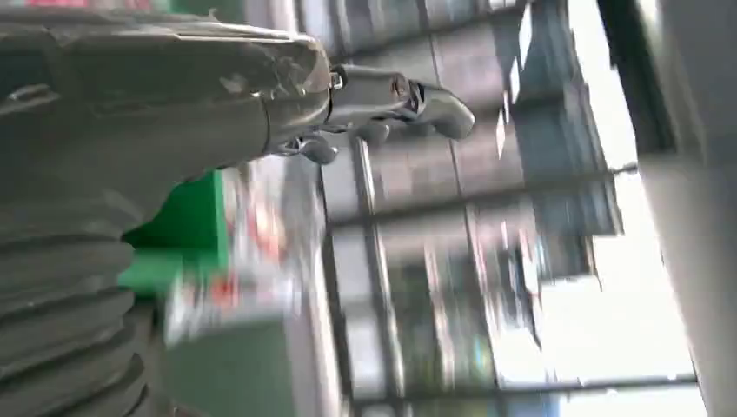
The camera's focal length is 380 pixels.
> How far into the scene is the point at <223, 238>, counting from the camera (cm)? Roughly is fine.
about 42 centimeters
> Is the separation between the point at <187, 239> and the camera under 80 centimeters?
yes
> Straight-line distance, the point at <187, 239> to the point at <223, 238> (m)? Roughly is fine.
about 0.04 meters
